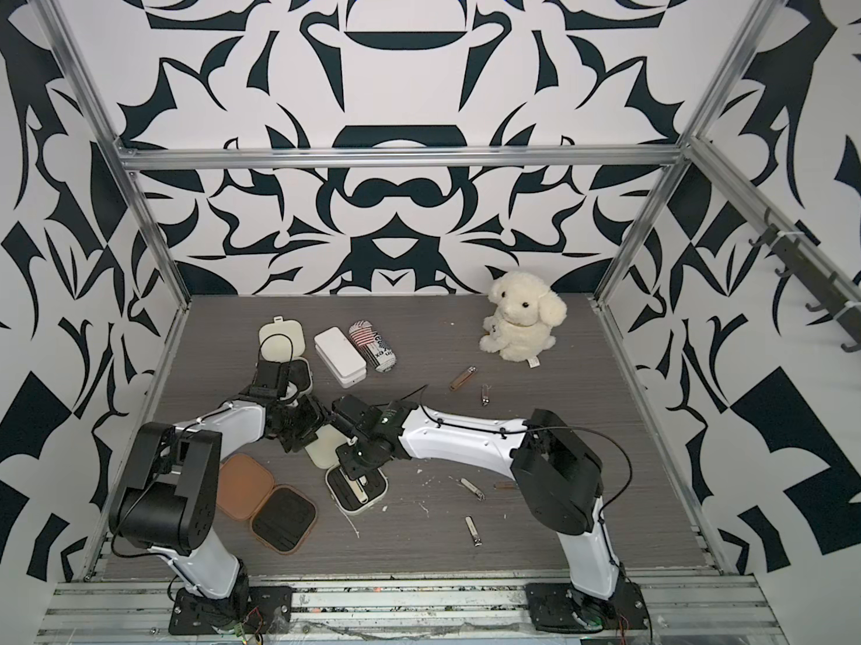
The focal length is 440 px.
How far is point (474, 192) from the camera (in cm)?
103.6
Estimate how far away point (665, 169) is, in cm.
96.5
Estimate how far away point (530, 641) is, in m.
0.731
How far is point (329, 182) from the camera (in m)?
1.015
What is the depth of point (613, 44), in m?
0.796
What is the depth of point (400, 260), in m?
1.181
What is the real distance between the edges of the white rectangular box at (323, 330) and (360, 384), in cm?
16.2
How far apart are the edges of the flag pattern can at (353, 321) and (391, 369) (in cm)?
16.3
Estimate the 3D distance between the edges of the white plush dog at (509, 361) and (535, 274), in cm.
22.5
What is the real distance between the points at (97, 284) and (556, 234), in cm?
106.4
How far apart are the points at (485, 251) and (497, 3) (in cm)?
53.3
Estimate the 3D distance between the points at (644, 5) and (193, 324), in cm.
116.7
